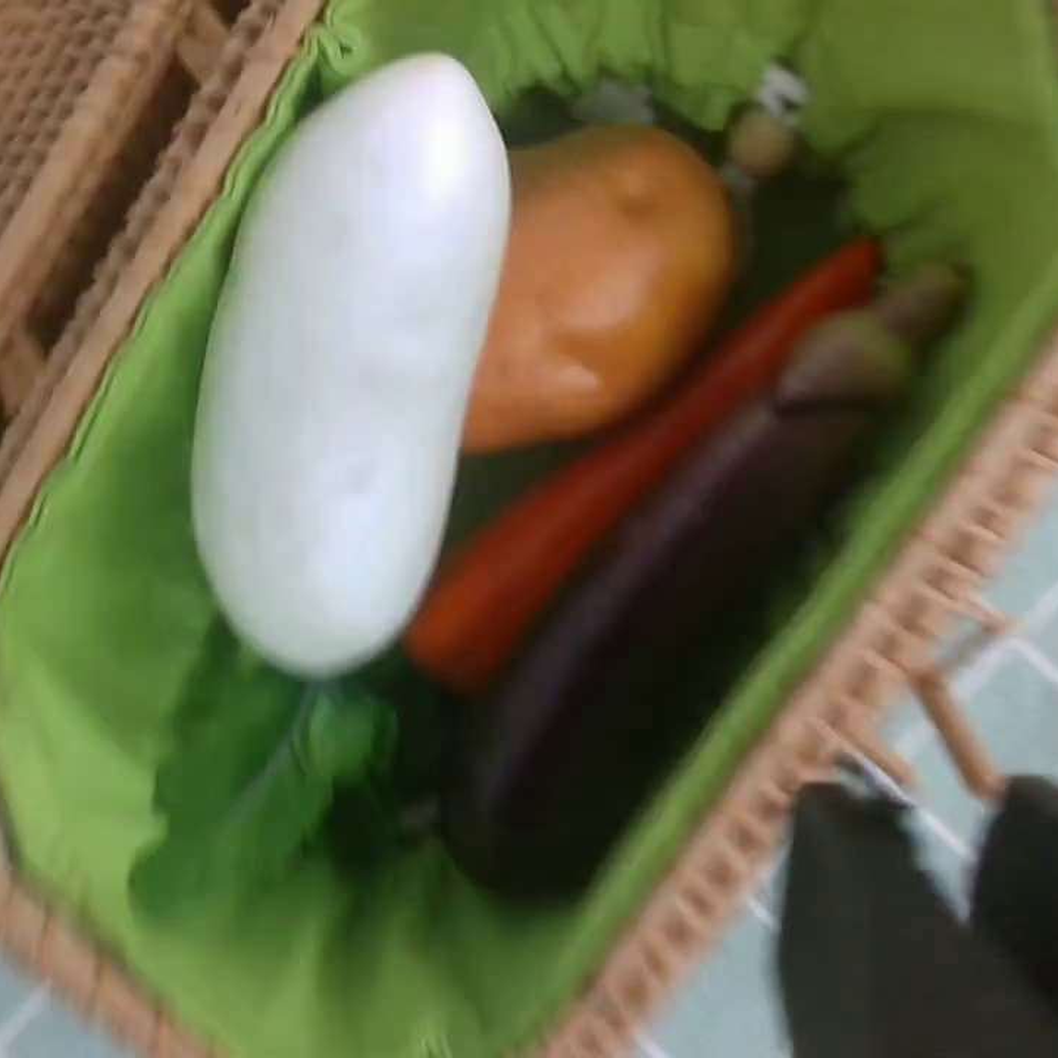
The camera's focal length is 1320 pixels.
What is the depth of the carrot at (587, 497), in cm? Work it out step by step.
Real span ≈ 13.6 cm
Endpoints: (420, 664), (835, 251)
Apparent span = √((835 − 420)² + (664 − 251)²) = 585 px
Depth = focal length × real span ÷ apparent span = 1320 × 13.6 ÷ 585 = 30.7 cm
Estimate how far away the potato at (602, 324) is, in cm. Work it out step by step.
Real span ≈ 6.8 cm
Endpoints: (585, 432), (636, 126)
Apparent span = √((636 − 585)² + (432 − 126)²) = 310 px
Depth = focal length × real span ÷ apparent span = 1320 × 6.8 ÷ 310 = 29.0 cm
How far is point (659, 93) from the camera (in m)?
0.31
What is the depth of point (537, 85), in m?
0.32
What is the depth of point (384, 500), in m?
0.26
